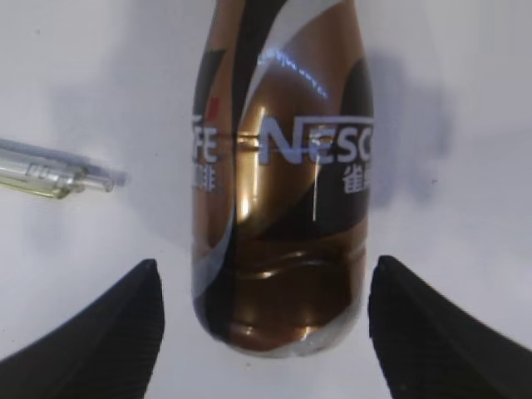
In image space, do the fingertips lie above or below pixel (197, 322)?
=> above
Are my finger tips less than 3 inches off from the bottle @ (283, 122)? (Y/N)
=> Y
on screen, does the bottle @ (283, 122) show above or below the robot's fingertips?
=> above
